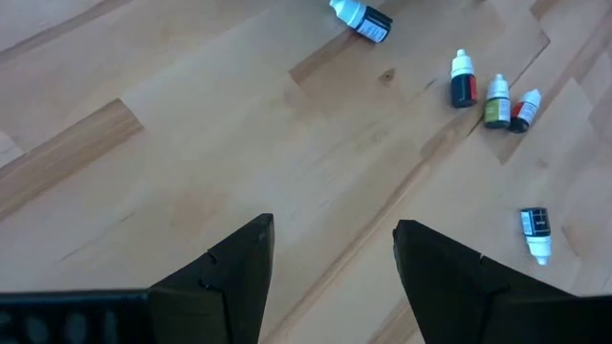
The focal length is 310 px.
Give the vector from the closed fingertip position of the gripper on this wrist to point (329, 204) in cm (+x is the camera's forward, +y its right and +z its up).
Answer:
(10.4, 0.4, -0.1)

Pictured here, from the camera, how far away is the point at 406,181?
237 millimetres

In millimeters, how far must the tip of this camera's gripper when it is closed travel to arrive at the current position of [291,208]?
97

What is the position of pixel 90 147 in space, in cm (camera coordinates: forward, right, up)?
(16.9, -12.0, 1.5)

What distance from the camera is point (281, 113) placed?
0.687 feet

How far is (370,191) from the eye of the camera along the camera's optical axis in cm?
22.5

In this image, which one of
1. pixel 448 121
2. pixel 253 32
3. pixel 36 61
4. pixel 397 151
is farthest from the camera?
pixel 448 121

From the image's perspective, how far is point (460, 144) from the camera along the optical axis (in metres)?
0.26

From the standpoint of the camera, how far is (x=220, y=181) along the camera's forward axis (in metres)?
0.19

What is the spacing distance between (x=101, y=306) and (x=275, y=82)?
0.19m

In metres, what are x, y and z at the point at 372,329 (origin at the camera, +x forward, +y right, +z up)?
(0.213, 0.044, -0.106)

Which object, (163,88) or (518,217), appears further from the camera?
(518,217)

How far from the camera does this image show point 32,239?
0.16m

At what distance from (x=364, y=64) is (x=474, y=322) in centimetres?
20.8

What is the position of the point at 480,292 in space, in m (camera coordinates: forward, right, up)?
(0.062, 0.035, -0.024)

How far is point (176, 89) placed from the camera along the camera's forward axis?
0.19 metres

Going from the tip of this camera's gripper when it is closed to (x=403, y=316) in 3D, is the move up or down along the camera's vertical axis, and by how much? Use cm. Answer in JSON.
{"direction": "down", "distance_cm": 8.3}

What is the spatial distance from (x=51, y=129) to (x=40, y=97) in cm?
1.8

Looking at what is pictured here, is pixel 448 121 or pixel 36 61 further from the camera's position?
pixel 448 121

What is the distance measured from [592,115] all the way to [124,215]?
0.45 m

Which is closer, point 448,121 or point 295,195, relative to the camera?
point 295,195

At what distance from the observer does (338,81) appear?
8.96 inches

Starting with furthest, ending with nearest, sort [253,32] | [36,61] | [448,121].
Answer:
[448,121]
[253,32]
[36,61]

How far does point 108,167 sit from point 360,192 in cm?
15.8

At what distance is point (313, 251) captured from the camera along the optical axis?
20.5cm

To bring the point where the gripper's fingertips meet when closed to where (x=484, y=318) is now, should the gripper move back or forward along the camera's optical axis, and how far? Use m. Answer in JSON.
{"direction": "back", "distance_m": 0.048}

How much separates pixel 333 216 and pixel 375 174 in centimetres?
4.6
